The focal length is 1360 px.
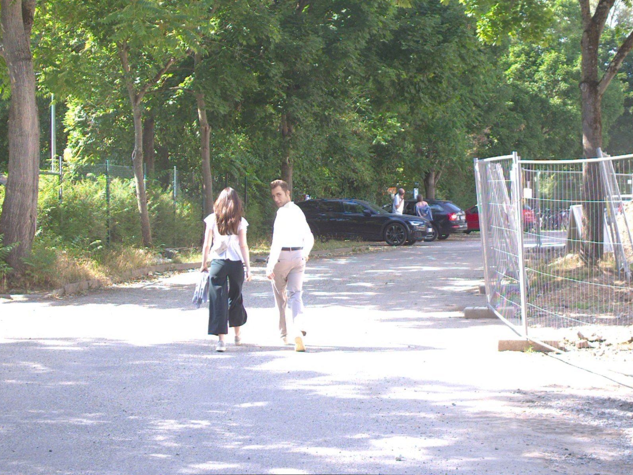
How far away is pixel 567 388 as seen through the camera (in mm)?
11396

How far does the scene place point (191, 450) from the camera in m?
8.50

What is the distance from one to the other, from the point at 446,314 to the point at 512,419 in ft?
26.6

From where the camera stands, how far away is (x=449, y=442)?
8871mm

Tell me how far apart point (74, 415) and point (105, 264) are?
42.9 feet

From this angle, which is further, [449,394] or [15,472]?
[449,394]

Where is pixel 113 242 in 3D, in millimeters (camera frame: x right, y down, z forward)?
(-3944, 97, 26253)

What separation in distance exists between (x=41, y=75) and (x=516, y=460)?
14.0 m

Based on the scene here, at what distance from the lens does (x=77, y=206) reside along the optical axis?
24.1 m

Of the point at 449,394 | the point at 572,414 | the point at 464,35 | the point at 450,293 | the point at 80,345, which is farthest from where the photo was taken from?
the point at 464,35

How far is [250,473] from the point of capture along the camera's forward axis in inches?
308

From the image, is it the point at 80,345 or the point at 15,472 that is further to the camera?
the point at 80,345

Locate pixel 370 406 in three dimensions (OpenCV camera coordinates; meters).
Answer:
(0.42, 1.29, 10.41)

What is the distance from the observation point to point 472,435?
913 cm

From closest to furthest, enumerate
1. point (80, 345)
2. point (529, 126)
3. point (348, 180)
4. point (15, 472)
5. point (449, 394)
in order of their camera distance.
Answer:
point (15, 472), point (449, 394), point (80, 345), point (348, 180), point (529, 126)

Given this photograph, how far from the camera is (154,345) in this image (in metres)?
14.5

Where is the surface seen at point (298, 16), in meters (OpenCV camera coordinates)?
(-0.42, -5.08, 31.45)

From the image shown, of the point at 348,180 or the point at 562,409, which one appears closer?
the point at 562,409

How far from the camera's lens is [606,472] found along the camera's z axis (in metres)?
8.19

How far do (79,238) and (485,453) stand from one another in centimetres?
1634

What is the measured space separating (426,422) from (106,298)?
1123cm

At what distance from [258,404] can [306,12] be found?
2194cm

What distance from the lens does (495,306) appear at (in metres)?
18.9
